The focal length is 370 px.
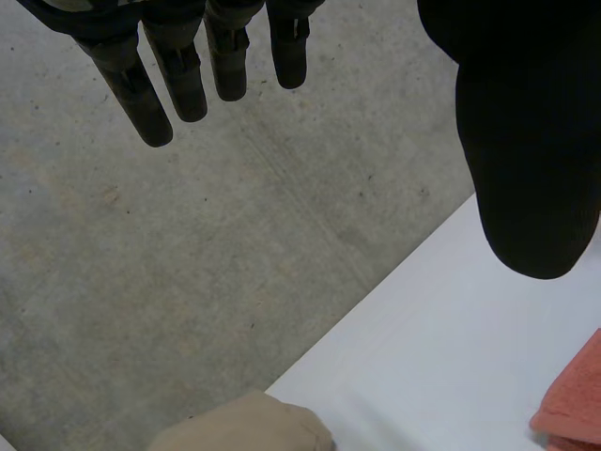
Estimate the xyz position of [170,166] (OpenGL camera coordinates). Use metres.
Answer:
(-0.218, 0.103, -0.612)

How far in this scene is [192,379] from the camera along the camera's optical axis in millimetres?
601

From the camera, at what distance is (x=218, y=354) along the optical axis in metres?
0.615

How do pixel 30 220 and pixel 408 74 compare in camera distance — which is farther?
pixel 408 74

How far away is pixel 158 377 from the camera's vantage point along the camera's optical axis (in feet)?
1.925

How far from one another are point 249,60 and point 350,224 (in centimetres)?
35.0

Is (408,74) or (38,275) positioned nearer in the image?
(38,275)

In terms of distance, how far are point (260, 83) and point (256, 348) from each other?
0.470m

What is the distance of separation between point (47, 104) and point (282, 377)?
578 mm

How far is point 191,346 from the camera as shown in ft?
1.979

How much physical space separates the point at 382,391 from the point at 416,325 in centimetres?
10.7

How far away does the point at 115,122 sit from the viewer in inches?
23.31

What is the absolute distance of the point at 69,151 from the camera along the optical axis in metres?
0.570

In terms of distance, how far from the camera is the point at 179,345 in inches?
23.57

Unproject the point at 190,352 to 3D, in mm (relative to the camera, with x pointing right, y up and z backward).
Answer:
(-183, -204, -603)

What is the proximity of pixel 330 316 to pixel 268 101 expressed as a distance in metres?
0.407

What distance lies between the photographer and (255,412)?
407 millimetres

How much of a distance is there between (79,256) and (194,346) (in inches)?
9.03

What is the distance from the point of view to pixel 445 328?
0.436 metres

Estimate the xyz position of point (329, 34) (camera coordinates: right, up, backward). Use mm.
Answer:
(54, 376, -710)
